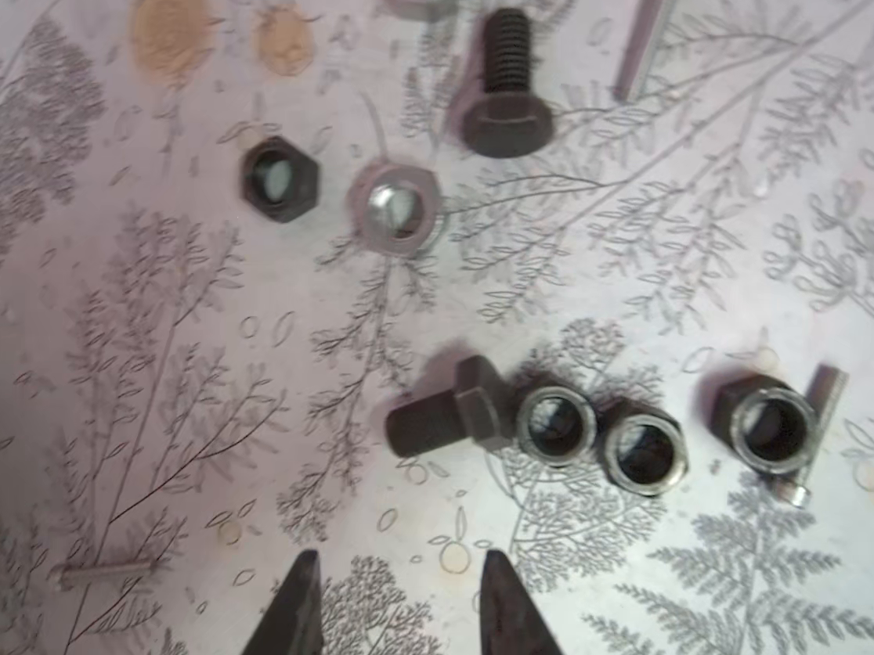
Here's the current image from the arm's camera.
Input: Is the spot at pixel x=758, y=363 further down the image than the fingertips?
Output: no
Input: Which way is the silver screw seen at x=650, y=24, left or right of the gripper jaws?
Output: right
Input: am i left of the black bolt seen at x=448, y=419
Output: yes
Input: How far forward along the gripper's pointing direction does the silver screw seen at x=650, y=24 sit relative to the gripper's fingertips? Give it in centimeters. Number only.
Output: 9.3
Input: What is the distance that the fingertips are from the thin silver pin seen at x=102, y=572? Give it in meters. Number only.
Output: 0.133
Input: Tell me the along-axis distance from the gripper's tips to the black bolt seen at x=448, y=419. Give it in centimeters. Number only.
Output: 4.8
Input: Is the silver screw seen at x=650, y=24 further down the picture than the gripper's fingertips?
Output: no
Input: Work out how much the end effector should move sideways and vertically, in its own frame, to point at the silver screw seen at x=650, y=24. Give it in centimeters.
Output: right by 6.5; up by 7.9
